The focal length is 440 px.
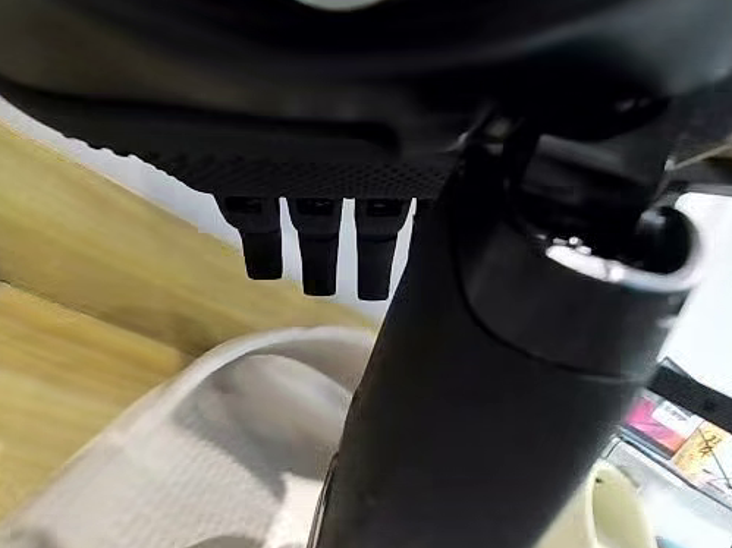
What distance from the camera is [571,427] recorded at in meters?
0.062

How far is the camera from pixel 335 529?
9.0cm

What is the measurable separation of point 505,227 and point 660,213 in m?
0.021

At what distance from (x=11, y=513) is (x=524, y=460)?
119 mm

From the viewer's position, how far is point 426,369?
0.063m

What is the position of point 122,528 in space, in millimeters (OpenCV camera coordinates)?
(-65, 68, 119)

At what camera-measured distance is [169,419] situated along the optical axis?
149 millimetres

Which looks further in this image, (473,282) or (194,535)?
(194,535)

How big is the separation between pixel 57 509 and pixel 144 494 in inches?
0.92

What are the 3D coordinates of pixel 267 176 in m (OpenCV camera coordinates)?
(-0.017, -0.016, 0.075)

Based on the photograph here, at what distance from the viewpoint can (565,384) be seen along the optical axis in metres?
0.058

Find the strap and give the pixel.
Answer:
[163, 491]

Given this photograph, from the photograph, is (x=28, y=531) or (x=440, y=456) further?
(x=28, y=531)

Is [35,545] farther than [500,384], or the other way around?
[35,545]

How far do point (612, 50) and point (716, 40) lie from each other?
0.011 metres

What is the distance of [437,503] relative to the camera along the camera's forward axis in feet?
0.242

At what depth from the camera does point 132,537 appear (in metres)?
0.119

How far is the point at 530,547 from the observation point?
2.98 inches
